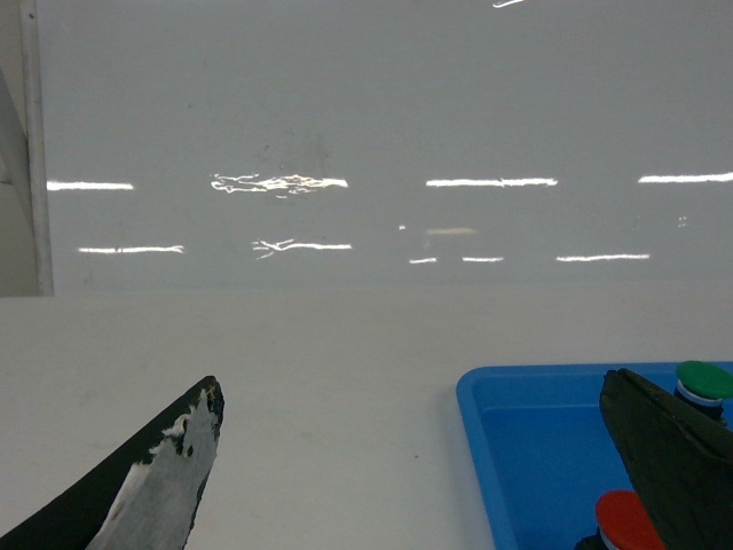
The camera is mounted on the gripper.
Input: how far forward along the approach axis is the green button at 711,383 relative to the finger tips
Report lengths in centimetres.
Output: Roughly 16.5 centimetres ahead of the tips.
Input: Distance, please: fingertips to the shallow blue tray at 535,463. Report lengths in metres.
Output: 0.293 metres from the fingertips.
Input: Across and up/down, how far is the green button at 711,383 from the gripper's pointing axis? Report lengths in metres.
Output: In the gripper's frame, pointing the fingers straight at the green button at 711,383 calls for a shift of 0.223 metres to the right and 0.148 metres down.
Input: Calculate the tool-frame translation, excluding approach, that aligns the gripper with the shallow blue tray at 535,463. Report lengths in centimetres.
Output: Move the gripper 11.2 centimetres to the right and 22.1 centimetres down.
